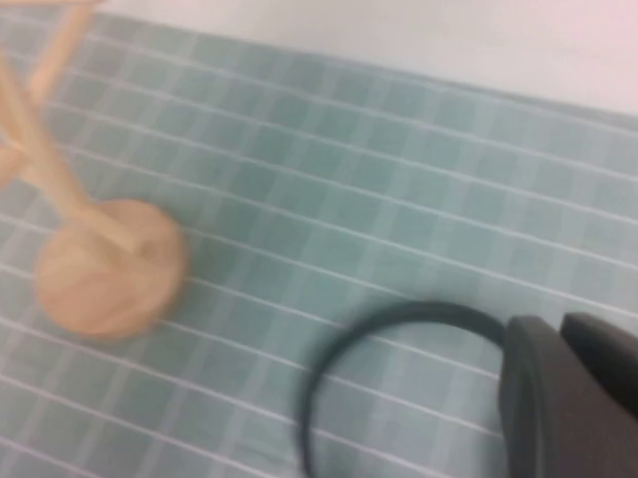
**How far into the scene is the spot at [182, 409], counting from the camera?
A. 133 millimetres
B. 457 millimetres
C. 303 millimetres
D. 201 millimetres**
B.

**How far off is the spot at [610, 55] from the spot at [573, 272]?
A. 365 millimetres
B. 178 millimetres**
B.

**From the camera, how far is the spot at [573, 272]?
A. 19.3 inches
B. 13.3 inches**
A.

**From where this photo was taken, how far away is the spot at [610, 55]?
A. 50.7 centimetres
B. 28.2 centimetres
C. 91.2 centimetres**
A.

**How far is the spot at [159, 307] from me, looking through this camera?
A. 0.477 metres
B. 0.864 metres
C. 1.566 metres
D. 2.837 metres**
A.

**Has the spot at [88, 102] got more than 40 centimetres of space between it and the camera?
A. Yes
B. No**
A.

